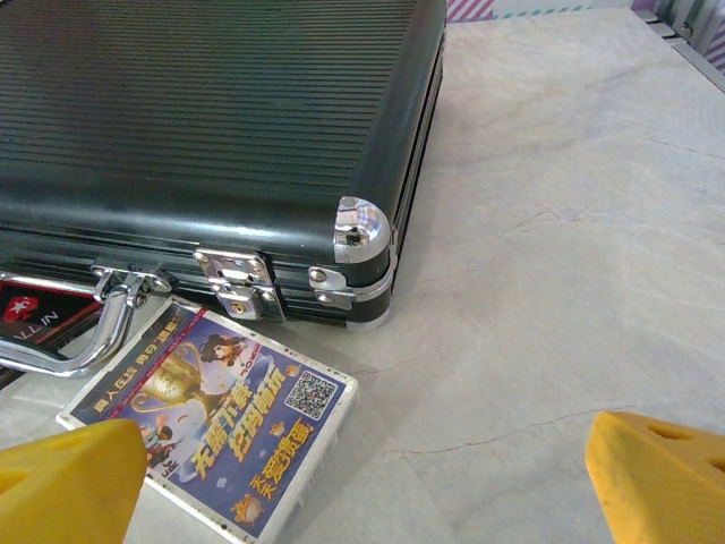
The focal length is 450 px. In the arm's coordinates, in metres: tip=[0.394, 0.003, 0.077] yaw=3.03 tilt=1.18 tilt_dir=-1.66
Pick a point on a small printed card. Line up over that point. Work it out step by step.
Small printed card: pixel (238, 414)
Where the gripper would land: (377, 519)
Gap right in the picture ≈ -0.044 m
Gap up in the picture ≈ 0.028 m
Picture right, in the arm's axes = (cos(yaw), sin(yaw)) = (cos(3.03), sin(3.03)) = (-0.994, 0.111)
Picture up, in the arm's axes = (-sin(yaw), cos(yaw)) = (-0.111, -0.994)
Move = gap right × picture right + gap up × picture up = -0.044 × (-0.994, 0.111) + 0.028 × (-0.111, -0.994) = (0.041, -0.033) m
Goal = tip + move = (0.394, 0.003) + (0.041, -0.033) = (0.435, -0.030) m
Length of the move = √(0.041² + (-0.033)²) = 0.053 m
Lined up to begin with (within 0.02 m)? 0.053 ≥ 0.02, so no
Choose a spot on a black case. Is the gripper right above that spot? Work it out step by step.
Black case: pixel (230, 146)
Where the gripper would land: (377, 519)
Gap right in the picture ≈ -0.048 m
Gap up in the picture ≈ 0.110 m
Picture right, in the arm's axes = (cos(yaw), sin(yaw)) = (cos(3.03), sin(3.03)) = (-0.994, 0.111)
Picture up, in the arm's axes = (-sin(yaw), cos(yaw)) = (-0.111, -0.994)
Move = gap right × picture right + gap up × picture up = -0.048 × (-0.994, 0.111) + 0.110 × (-0.111, -0.994) = (0.036, -0.115) m
Goal = tip + move = (0.394, 0.003) + (0.036, -0.115) = (0.430, -0.112) m
Length of the move = √(0.036² + (-0.115)²) = 0.121 m
Lined up (within 0.02 m)? 0.121 ≥ 0.02, so no
